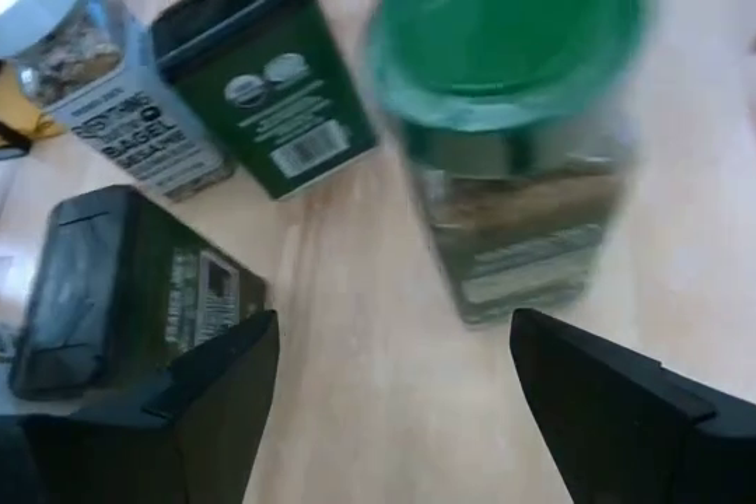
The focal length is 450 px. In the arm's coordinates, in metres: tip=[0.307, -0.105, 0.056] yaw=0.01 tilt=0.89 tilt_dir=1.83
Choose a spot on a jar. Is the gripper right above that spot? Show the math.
Jar: at (497, 72)
Spot straight below the gripper: (423, 387)
Error right in the image ~ 0.031 m
Error up in the image ~ 0.026 m
Image right, in the arm's axes = (cos(yaw), sin(yaw)) = (cos(0.01), sin(0.01)) = (1.000, 0.010)
Image up, in the arm's axes = (-sin(yaw), cos(yaw)) = (-0.010, 1.000)
Move = error right * image right + error up * image up = 0.031 * (1.000, 0.010) + 0.026 * (-0.010, 1.000) = (0.031, 0.026) m
Goal = tip + move = (0.307, -0.105) + (0.031, 0.026) = (0.338, -0.079) m
Length of the move = sqrt(0.031**2 + 0.026**2) = 0.040 m
Lined up (within 0.02 m)? 0.040 >= 0.02, so no
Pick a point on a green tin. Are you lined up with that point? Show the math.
Green tin: at (248, 56)
Spot straight below the gripper: (423, 387)
Error right in the image ~ -0.037 m
Error up in the image ~ 0.092 m
Image right, in the arm's axes = (cos(yaw), sin(yaw)) = (cos(0.01), sin(0.01)) = (1.000, 0.010)
Image up, in the arm's axes = (-sin(yaw), cos(yaw)) = (-0.010, 1.000)
Move = error right * image right + error up * image up = -0.037 * (1.000, 0.010) + 0.092 * (-0.010, 1.000) = (-0.038, 0.092) m
Goal = tip + move = (0.307, -0.105) + (-0.038, 0.092) = (0.269, -0.013) m
Length of the move = sqrt((-0.038)**2 + 0.092**2) = 0.100 m
Lined up (within 0.02 m)? 0.100 >= 0.02, so no
